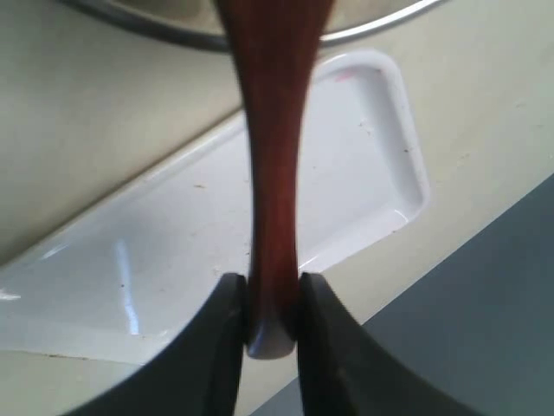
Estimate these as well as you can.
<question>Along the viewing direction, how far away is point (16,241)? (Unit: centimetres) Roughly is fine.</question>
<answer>19</answer>
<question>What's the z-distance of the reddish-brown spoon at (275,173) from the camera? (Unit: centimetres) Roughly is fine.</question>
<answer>9</answer>
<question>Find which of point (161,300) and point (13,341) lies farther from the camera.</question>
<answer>point (161,300)</answer>
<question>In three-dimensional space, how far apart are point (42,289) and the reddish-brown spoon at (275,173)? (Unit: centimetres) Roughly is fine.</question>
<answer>19</answer>
